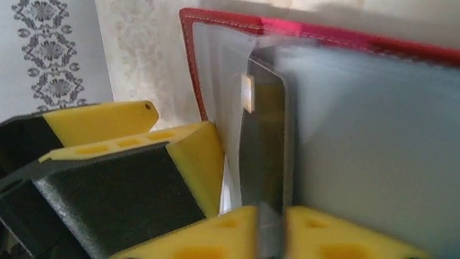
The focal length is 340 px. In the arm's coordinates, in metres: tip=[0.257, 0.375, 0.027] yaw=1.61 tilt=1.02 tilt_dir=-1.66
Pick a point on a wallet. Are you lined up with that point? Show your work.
Wallet: at (408, 139)
Where the gripper would land if lowered straight down: (281, 219)
Offset right in the picture ≈ 0.029 m
Offset up in the picture ≈ 0.035 m
Picture right, in the arm's axes = (cos(yaw), sin(yaw)) = (cos(1.61), sin(1.61)) = (-0.039, 0.999)
Picture up, in the arm's axes = (-sin(yaw), cos(yaw)) = (-0.999, -0.039)
Move = offset right × picture right + offset up × picture up = 0.029 × (-0.039, 0.999) + 0.035 × (-0.999, -0.039) = (-0.036, 0.028) m
New position = tip + move = (0.257, 0.375) + (-0.036, 0.028) = (0.221, 0.403) m
Distance to move = √((-0.036)² + 0.028²) = 0.046 m
Lined up (within 0.02 m)? 0.046 ≥ 0.02, so no
